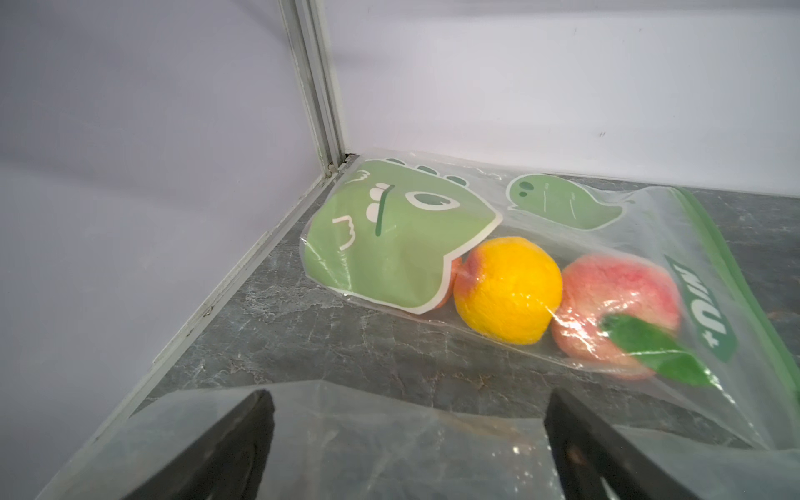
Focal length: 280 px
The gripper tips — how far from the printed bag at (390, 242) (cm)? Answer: 13.1 centimeters
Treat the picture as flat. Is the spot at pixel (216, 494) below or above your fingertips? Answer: below
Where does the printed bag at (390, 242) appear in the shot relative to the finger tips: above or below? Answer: above
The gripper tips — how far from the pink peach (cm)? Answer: 14.4 centimeters
